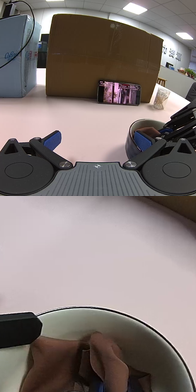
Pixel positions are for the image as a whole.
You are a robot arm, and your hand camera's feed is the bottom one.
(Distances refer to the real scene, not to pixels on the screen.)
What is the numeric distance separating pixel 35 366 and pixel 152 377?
0.218 feet

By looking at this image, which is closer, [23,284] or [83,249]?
[23,284]

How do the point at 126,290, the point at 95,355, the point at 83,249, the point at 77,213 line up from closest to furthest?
the point at 95,355
the point at 126,290
the point at 83,249
the point at 77,213

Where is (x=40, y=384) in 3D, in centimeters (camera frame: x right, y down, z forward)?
(-3.3, 5.0, 14.4)

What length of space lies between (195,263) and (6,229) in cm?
23.1

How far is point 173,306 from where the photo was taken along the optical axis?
24.0cm

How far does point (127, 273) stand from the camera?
26.8cm

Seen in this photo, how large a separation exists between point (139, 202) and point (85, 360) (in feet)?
0.966

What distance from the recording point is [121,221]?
33.6 cm

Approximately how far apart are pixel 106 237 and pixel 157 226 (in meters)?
0.072

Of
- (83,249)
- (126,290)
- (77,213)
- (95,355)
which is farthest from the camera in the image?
(77,213)

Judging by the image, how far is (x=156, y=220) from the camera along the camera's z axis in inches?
13.44

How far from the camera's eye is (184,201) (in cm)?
33.7

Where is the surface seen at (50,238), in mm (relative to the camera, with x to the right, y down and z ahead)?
(-56, -64, 307)

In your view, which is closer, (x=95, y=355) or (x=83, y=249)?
(x=95, y=355)

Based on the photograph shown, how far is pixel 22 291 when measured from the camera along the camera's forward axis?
0.249m

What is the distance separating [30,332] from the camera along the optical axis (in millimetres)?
145

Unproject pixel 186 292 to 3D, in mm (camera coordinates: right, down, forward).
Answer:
(86, -2, 253)

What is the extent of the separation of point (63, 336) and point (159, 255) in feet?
0.584

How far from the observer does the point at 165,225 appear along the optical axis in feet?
1.094

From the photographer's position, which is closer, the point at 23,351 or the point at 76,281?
the point at 23,351

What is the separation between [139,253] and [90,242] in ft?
0.186

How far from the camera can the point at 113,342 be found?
0.144 metres
